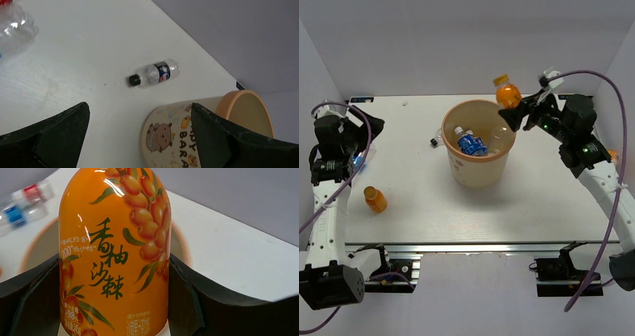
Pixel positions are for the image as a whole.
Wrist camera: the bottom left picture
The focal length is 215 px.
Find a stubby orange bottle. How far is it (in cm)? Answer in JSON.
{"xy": [114, 239], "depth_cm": 9.7}
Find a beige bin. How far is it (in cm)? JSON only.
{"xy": [32, 247], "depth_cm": 33.2}
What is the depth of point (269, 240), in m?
0.56
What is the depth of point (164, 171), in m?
0.68
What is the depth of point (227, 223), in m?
0.61
